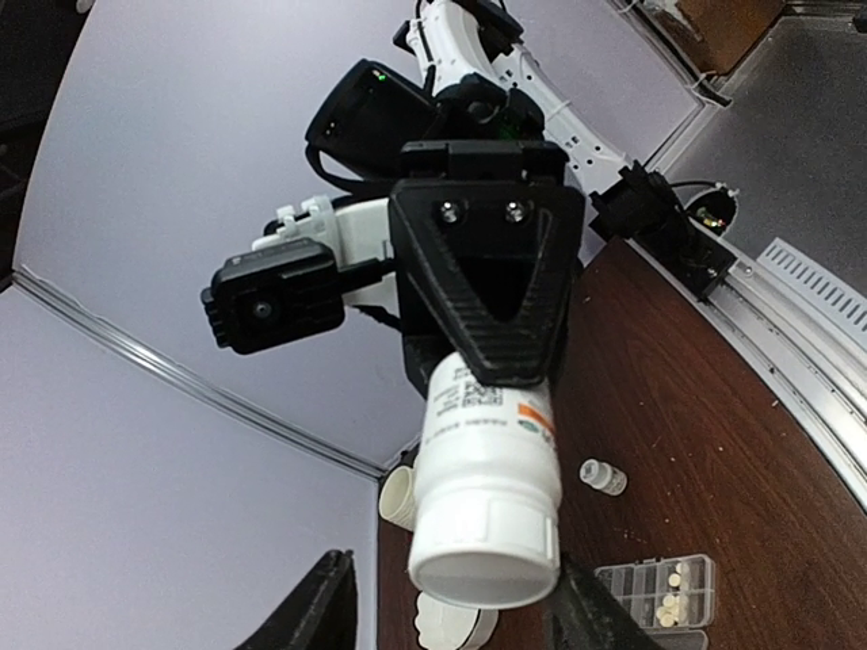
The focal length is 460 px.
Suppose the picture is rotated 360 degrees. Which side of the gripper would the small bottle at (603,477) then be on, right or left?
right
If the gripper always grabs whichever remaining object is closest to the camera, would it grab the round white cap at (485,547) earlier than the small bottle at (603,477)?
yes
